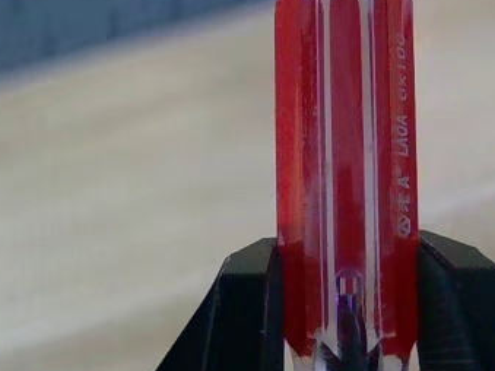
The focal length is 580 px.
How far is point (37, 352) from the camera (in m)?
0.188
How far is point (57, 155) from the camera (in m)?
0.214
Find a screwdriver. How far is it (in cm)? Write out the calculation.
Pixel: (343, 18)
Edges: (281, 252), (417, 249)
Size in pixels = sqrt((417 - 281)^2 + (252 - 249)^2) = 136 px
Actual size: about 2.2 cm
Distance from the camera = focal length * actual size / size in pixels = 580 * 2.2 / 136 = 9.4 cm
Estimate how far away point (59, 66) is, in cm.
22.9
